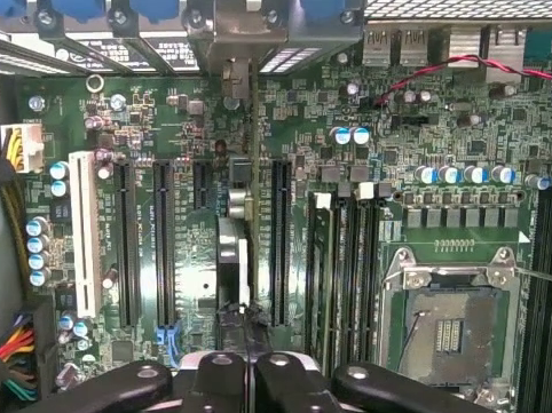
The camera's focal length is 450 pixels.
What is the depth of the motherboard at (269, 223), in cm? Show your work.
Actual size ~ 27.3 cm
Edge pixels: (26, 206), (531, 243)
Size in the image = sqrt((531 - 26)**2 + (243 - 206)**2) = 506 px
Distance from the camera = focal length * actual size / size in the image = 450 * 27.3 / 506 = 24.3 cm
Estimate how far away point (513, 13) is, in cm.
17.9
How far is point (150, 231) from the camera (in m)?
0.241
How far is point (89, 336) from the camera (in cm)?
24.9
